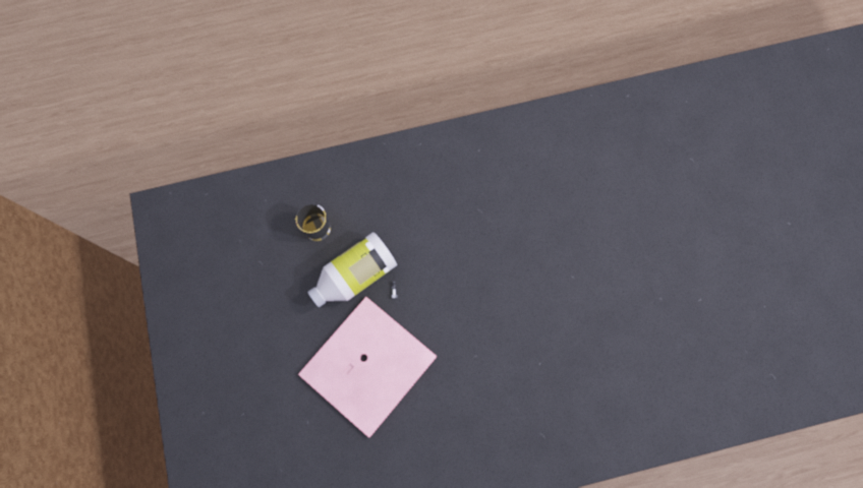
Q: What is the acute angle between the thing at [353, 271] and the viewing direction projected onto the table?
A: 57 deg
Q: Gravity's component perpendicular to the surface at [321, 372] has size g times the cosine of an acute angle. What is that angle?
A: 0 deg
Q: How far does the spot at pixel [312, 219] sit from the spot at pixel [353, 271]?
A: 0.14 m
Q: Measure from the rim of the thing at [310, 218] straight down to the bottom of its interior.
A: 0.05 m
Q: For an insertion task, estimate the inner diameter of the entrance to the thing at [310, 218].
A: 0.05 m
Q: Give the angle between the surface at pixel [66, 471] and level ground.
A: 90 deg
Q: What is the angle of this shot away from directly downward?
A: 15 deg
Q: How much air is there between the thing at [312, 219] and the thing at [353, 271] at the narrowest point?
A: 0.05 m
